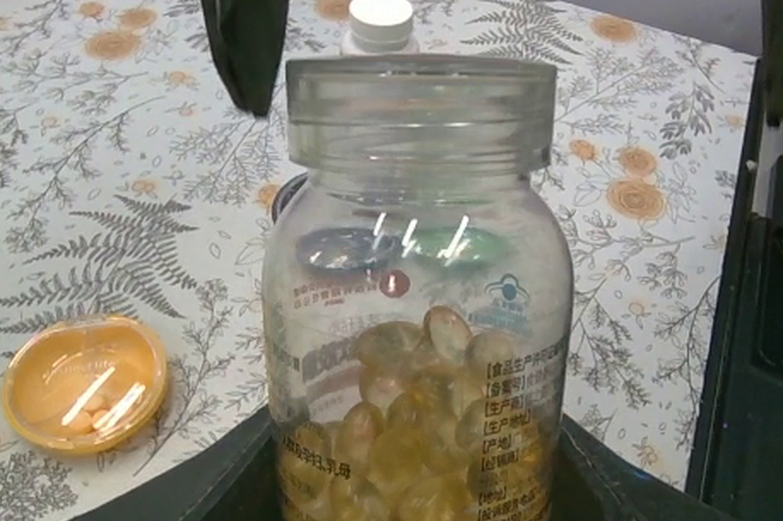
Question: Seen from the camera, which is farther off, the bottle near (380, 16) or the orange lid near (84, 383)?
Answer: The bottle

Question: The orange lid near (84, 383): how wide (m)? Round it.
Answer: Roughly 0.08 metres

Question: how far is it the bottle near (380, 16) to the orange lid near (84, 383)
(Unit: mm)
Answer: Roughly 264 millimetres

